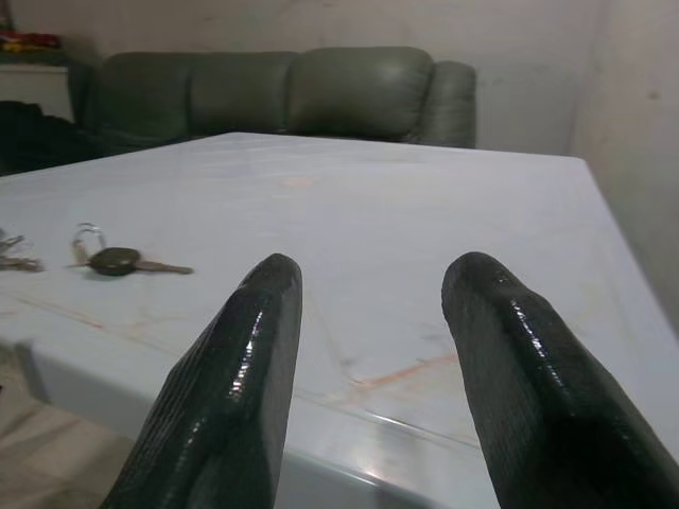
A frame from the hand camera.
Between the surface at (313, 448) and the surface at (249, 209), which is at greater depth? The surface at (249, 209).
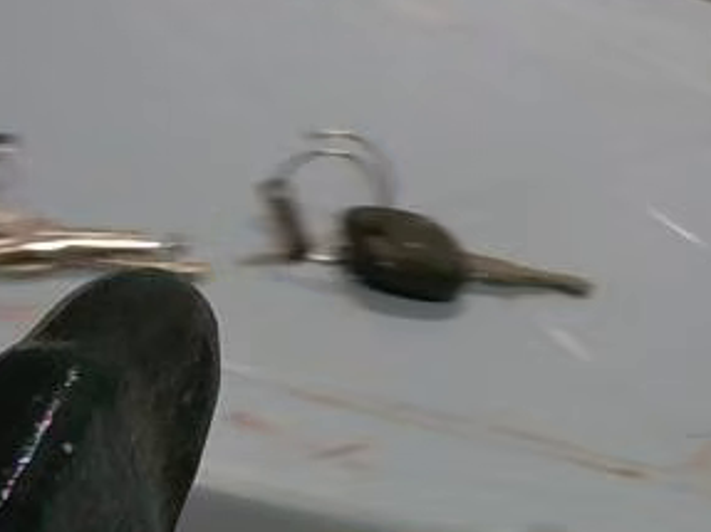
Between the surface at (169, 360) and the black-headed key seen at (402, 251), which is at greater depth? The black-headed key seen at (402, 251).
